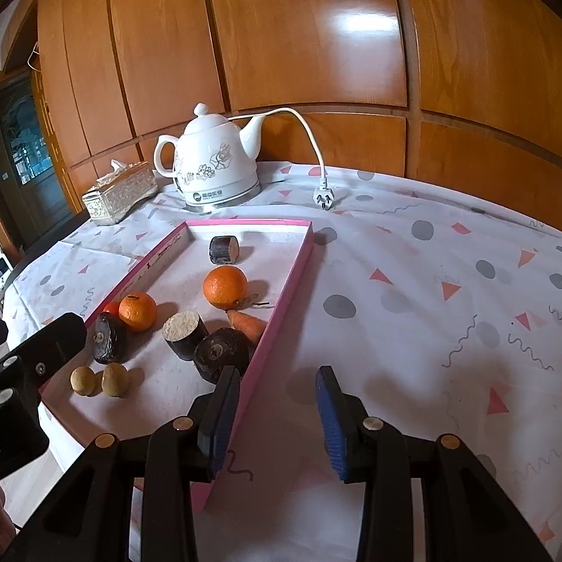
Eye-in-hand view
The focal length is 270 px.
Operator: Would a finger opening of 0.02 m be too small for the orange seen at (x=226, y=283)?
Robot: Yes
Operator: Tell me whether the carrot has to head closer to the camera or farther from the camera to reach the pink-rimmed tray seen at (x=274, y=248).
Robot: Farther
